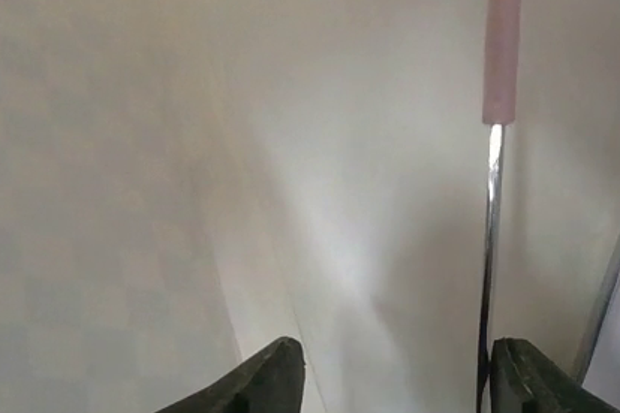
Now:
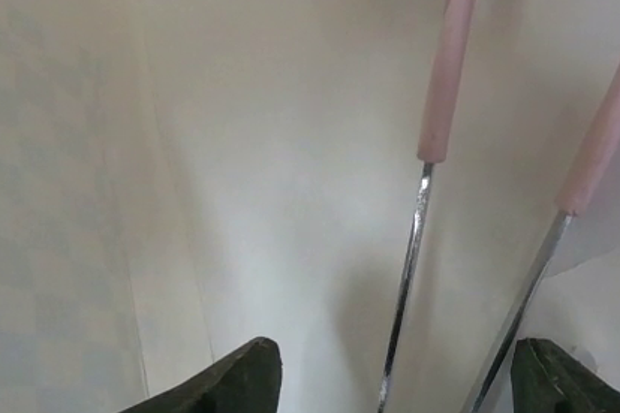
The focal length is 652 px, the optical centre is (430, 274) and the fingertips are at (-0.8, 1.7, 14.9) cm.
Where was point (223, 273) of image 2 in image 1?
[301, 246]
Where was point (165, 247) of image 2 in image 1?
[245, 227]
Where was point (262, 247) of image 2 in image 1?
[338, 216]
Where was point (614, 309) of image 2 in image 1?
out of view
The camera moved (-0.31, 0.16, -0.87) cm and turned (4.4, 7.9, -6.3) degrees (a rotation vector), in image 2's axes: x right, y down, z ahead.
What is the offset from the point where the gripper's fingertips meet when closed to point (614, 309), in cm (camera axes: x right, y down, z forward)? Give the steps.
In image 1: out of view, so can't triangulate
Depth ≈ 14.4 cm
Right of the camera = (x - centre x) * depth / focal length = (614 - 430) * 14.4 / 652 = 4.1 cm
Down from the camera = (y - centre y) * depth / focal length = (309 - 274) * 14.4 / 652 = 0.8 cm
From the fingertips = (right, down, depth) - fingertips = (4.1, 0.8, 14.4) - (-0.8, 1.7, 14.9) = (4.9, -0.9, -0.5) cm
If I closed now, would that point be between the fingertips? maybe
